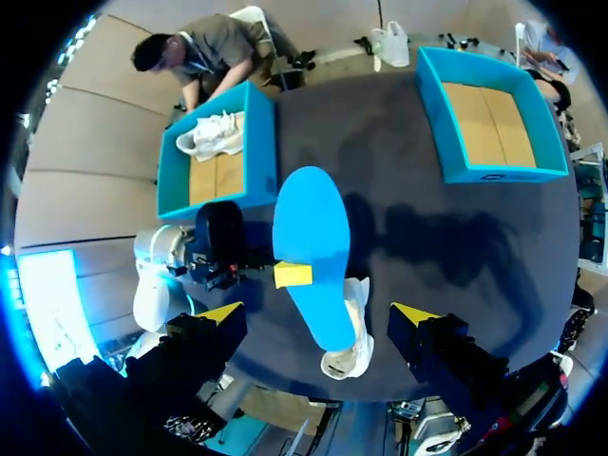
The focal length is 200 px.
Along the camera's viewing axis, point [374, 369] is 45.2 centimeters out.
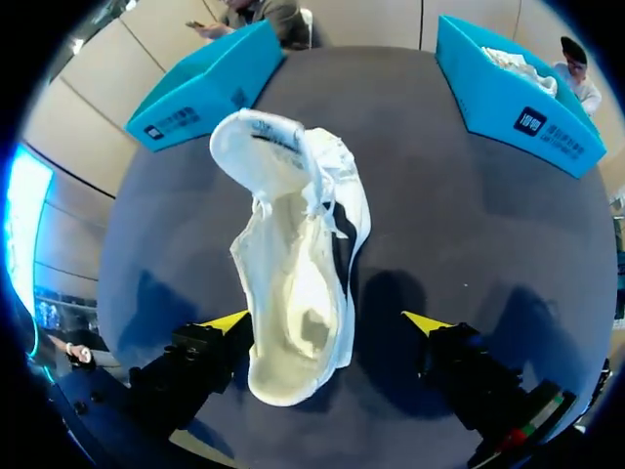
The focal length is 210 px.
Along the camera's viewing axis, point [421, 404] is 17.3 centimeters out.
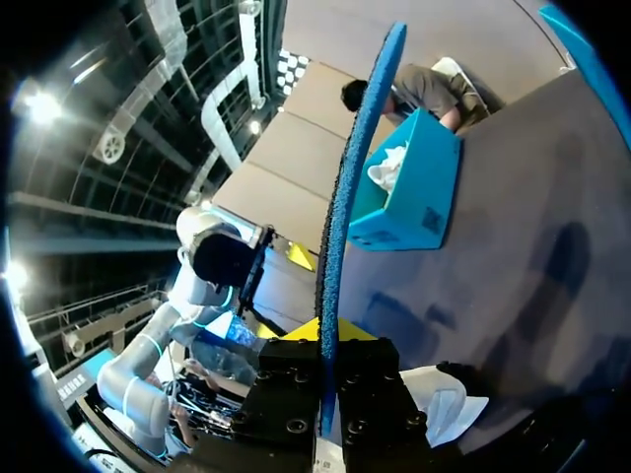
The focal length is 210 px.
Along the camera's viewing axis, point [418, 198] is 35.2 centimeters out.
